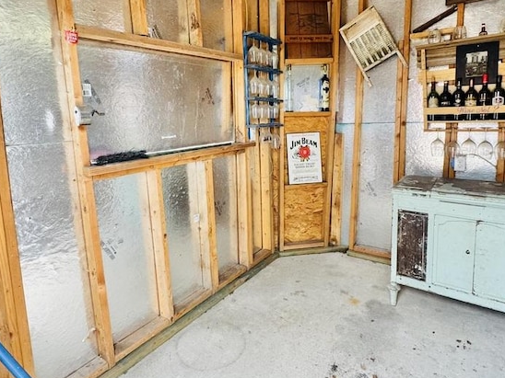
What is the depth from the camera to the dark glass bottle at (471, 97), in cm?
257.4
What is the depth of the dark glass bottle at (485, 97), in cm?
253.5
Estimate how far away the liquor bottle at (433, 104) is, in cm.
274.2
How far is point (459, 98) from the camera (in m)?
2.652
